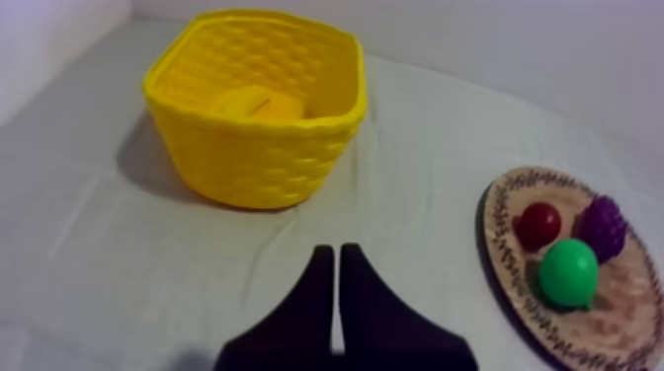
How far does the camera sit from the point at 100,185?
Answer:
Roughly 13.8 inches.
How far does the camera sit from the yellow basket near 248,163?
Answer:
Roughly 12.1 inches.
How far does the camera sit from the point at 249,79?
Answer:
Roughly 19.2 inches.
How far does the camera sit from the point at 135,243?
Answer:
Roughly 12.4 inches.
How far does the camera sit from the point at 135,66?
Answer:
Roughly 20.6 inches.
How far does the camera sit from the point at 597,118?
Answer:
Roughly 27.1 inches.
